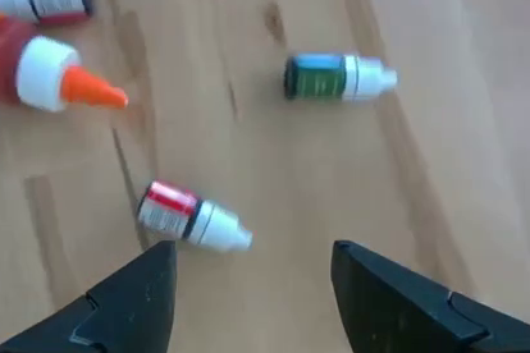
The small food coloring bottle at 336,77, length end to end?
a) 5.1 centimetres
b) 9.0 centimetres
c) 2.9 centimetres
a)
Would the small food coloring bottle at 336,77 make it through a 0.85 centimetres-wide passage?
a) Yes
b) No
b)
